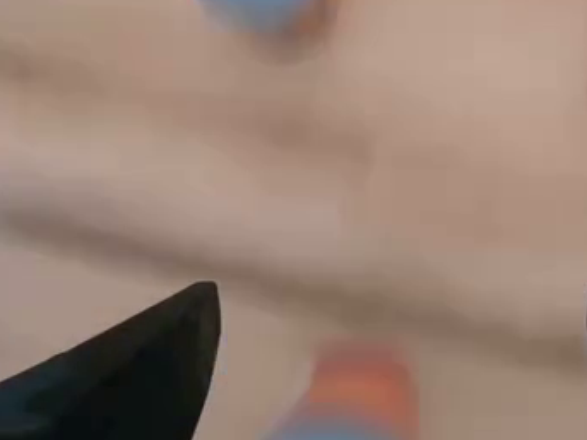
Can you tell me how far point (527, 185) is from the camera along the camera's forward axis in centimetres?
29.6

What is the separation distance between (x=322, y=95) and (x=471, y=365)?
0.176 metres

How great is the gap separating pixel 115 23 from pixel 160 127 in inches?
2.74

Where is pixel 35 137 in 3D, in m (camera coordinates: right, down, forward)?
(-0.157, -0.051, 0.360)

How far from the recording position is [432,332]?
310mm

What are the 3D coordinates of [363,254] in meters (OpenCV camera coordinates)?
(0.041, 0.020, 0.317)

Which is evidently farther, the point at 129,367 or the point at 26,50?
the point at 26,50

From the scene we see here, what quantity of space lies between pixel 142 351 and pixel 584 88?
29.2cm

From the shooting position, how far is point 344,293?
0.320 m

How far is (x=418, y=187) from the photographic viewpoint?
309mm

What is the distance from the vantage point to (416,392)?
0.967ft

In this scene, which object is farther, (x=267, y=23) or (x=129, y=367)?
(x=267, y=23)

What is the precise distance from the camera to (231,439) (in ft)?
0.958

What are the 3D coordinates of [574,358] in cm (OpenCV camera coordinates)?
(15.7, 7.8, 29.3)

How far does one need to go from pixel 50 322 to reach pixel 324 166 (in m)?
0.170

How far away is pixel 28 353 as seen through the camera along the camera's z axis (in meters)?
0.319

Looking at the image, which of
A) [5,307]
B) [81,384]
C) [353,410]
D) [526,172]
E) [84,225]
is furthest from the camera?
[84,225]

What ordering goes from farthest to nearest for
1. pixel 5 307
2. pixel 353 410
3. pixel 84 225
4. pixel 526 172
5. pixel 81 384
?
pixel 84 225, pixel 5 307, pixel 526 172, pixel 353 410, pixel 81 384

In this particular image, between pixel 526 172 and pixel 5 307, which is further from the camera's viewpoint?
pixel 5 307

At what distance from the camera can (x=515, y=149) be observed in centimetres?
29.7

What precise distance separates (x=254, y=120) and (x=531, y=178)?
162 millimetres

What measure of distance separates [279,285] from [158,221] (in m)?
0.083

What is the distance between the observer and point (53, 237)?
35.9cm
